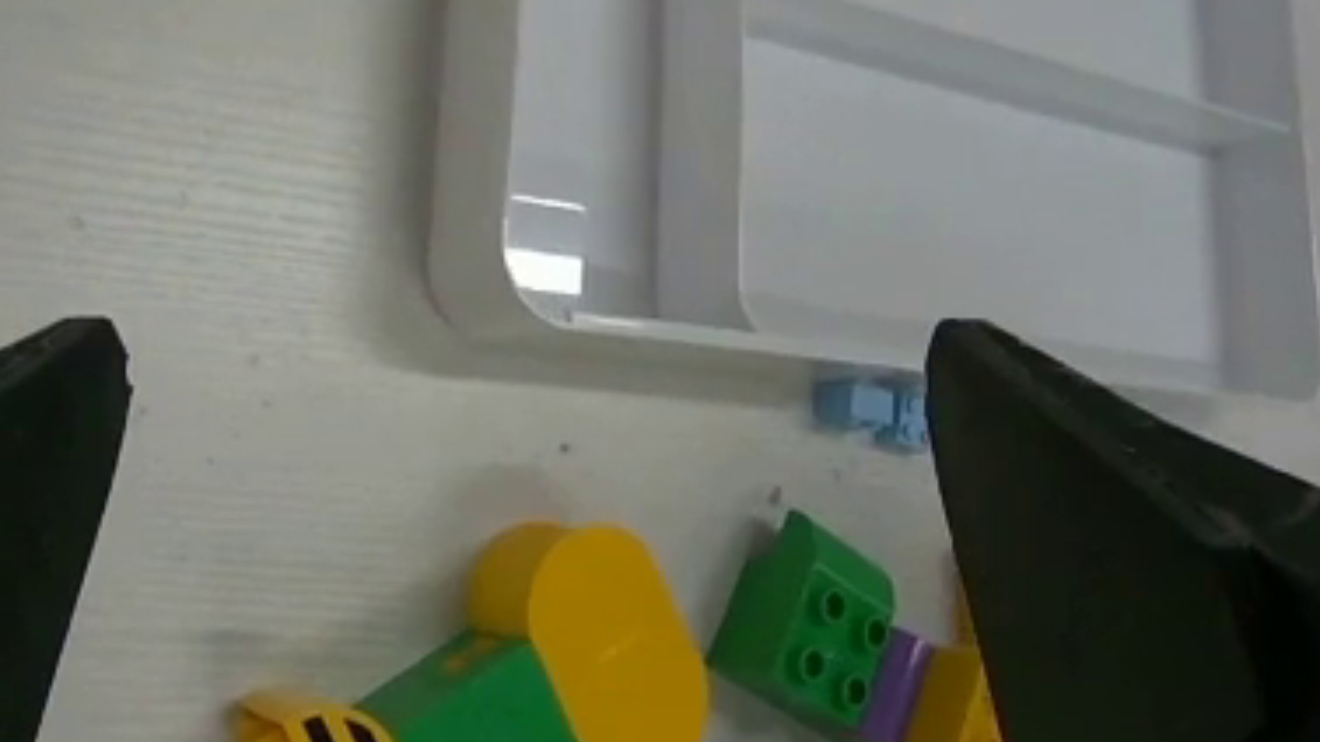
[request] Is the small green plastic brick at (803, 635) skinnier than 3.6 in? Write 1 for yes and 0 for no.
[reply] 1
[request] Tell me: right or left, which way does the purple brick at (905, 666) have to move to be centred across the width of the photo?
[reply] Left.
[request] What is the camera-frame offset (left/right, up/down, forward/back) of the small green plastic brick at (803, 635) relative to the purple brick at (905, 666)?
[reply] Left by 1.2 in, then up by 0.5 in, then back by 0.6 in.
